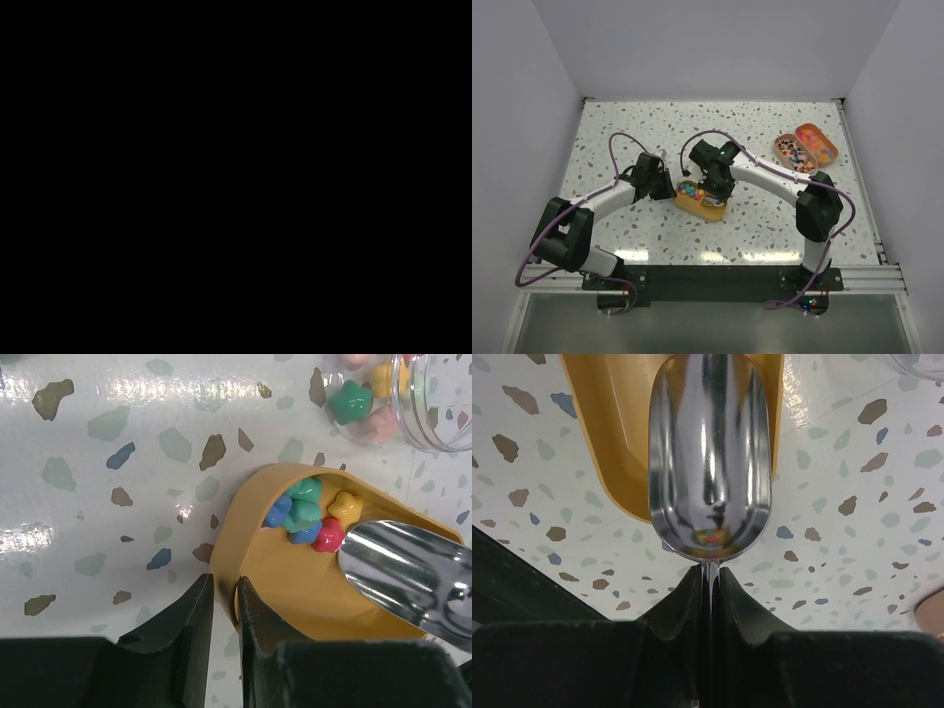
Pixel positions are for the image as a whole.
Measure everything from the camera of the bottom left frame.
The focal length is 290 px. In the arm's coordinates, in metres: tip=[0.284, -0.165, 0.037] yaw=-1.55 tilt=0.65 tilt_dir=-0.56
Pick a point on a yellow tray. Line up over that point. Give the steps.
Yellow tray: pixel (240, 528)
Where the gripper would land: (225, 580)
Gap right in the picture: about 0.007 m
Gap up in the picture: about 0.029 m
Picture right, in the arm's axes = (cos(yaw), sin(yaw)) = (cos(-1.55), sin(-1.55)) = (0.021, -1.000)
Picture up, in the arm's axes = (-sin(yaw), cos(yaw)) = (1.000, 0.021)
Move = gap right * picture right + gap up * picture up = 0.007 * (0.021, -1.000) + 0.029 * (1.000, 0.021) = (0.029, -0.006) m
New position = tip + move = (0.284, -0.165) + (0.029, -0.006) = (0.313, -0.171) m
Length of the move = sqrt(0.029^2 + (-0.006)^2) = 0.030 m
Already lined up (within 0.02 m)? 0.030 >= 0.02, so no
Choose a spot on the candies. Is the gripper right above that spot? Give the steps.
Candies: pixel (310, 513)
Where the gripper would land: (225, 580)
Gap right in the picture: about 0.047 m
Gap up in the picture: about 0.032 m
Picture right, in the arm's axes = (cos(yaw), sin(yaw)) = (cos(-1.55), sin(-1.55)) = (0.021, -1.000)
Picture up, in the arm's axes = (-sin(yaw), cos(yaw)) = (1.000, 0.021)
Move = gap right * picture right + gap up * picture up = 0.047 * (0.021, -1.000) + 0.032 * (1.000, 0.021) = (0.033, -0.046) m
New position = tip + move = (0.284, -0.165) + (0.033, -0.046) = (0.317, -0.211) m
Length of the move = sqrt(0.033^2 + (-0.046)^2) = 0.057 m
Lined up (within 0.02 m)? 0.057 >= 0.02, so no
